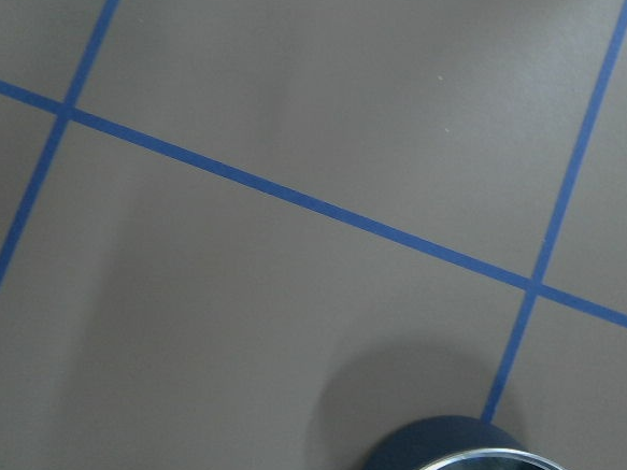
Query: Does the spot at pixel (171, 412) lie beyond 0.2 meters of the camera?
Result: yes
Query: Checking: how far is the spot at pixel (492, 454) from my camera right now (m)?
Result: about 0.315 meters
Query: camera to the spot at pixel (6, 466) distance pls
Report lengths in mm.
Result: about 388 millimeters
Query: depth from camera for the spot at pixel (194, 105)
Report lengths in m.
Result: about 0.400 meters
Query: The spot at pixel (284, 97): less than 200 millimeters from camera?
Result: no
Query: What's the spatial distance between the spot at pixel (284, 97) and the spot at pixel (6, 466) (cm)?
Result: about 36.0 centimeters
